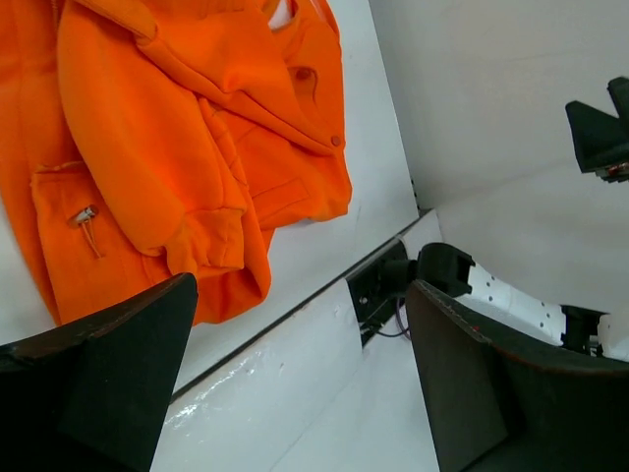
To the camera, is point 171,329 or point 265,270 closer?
point 171,329

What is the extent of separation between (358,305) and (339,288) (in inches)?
2.22

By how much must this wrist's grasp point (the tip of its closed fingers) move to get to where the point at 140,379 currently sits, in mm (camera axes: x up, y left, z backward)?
(-21, 41, 46)

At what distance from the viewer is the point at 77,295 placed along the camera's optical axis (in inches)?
10.67

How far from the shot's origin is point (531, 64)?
0.68 meters

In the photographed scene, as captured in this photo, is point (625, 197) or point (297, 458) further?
point (625, 197)

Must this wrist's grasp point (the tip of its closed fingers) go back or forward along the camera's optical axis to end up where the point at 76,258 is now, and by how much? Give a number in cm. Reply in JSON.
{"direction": "forward", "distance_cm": 12.4}

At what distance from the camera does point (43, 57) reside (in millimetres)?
274

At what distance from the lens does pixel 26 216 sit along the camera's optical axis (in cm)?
27.3

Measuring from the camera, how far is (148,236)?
0.28m

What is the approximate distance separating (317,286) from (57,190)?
1.129ft

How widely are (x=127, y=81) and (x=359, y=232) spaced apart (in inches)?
16.71

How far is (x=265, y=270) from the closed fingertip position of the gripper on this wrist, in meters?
0.23

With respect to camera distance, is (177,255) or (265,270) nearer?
(177,255)

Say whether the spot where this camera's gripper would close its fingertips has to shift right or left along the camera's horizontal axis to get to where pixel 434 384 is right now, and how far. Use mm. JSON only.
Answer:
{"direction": "right", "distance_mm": 41}

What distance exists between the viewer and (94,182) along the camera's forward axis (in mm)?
284

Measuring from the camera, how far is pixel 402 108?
0.84 metres

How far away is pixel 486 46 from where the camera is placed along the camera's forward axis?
2.350 feet

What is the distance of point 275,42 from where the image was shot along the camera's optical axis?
1.326 feet

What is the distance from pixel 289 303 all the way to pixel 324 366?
11.3 cm

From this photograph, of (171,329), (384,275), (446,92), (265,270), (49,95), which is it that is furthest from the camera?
(446,92)

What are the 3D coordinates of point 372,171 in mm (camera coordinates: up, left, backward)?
(121, -104, -691)

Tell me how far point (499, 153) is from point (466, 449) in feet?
2.56

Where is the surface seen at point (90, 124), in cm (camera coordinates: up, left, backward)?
(7.9, 15.4, -26.3)

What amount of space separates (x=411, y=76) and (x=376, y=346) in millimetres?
562

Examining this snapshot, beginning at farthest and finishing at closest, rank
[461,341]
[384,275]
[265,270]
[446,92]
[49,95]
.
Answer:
1. [446,92]
2. [384,275]
3. [265,270]
4. [49,95]
5. [461,341]

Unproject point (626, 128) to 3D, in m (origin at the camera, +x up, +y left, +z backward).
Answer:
(0.101, -0.283, -0.347)
